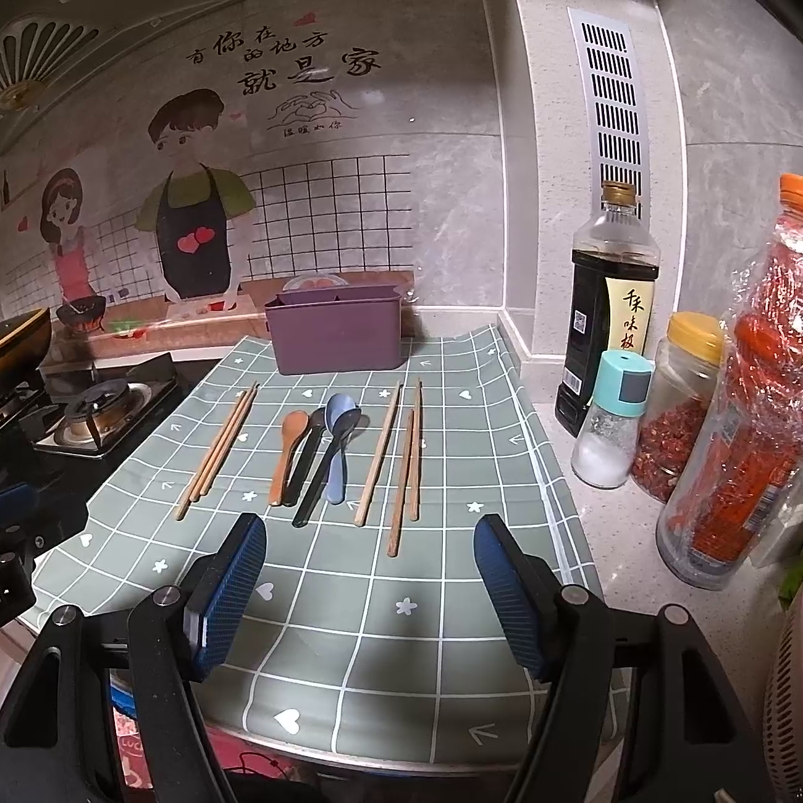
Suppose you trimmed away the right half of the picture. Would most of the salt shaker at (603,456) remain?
No.
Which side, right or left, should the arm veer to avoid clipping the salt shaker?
Left.
